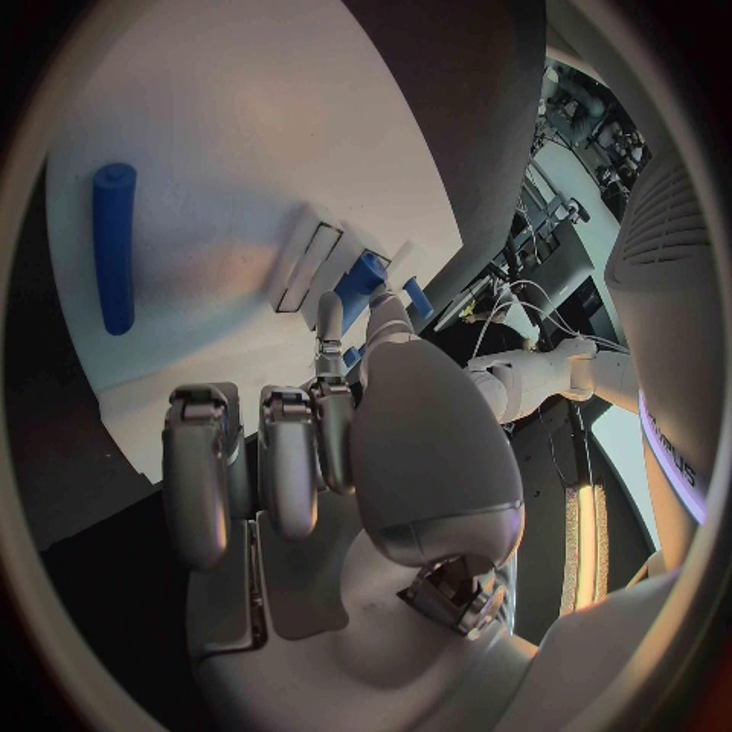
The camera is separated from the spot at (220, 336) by 115 millimetres.
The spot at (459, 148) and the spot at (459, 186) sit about 44 millimetres from each other.
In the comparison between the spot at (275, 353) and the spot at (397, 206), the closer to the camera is the spot at (397, 206).
